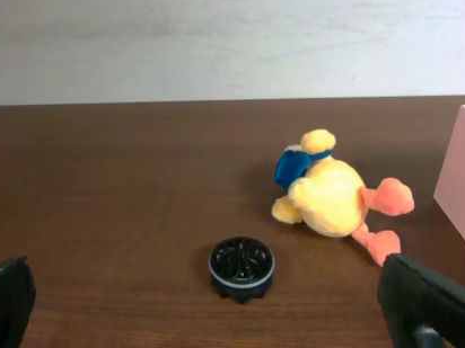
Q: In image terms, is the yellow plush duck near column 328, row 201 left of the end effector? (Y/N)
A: N
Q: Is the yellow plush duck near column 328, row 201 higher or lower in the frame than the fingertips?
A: higher
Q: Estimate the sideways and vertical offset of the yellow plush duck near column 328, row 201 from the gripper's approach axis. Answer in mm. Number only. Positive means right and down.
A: (100, 103)
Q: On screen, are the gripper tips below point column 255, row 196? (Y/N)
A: Y
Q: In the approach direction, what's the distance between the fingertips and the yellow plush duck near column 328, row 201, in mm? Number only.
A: 183
